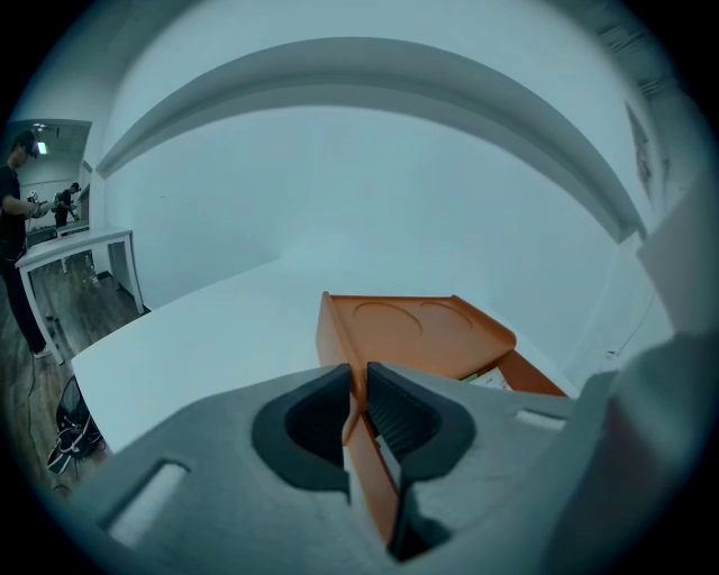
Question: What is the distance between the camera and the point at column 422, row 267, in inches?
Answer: I'd say 20.7in.

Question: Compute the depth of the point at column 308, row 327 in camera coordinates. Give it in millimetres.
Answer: It's about 267mm away.

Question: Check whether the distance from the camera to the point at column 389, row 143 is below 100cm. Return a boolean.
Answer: true

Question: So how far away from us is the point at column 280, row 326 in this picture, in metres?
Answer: The camera is 0.252m from the point at column 280, row 326.

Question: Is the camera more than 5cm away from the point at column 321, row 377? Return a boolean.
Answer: true

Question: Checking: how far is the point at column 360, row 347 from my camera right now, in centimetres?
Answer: I'd estimate 14.2cm.

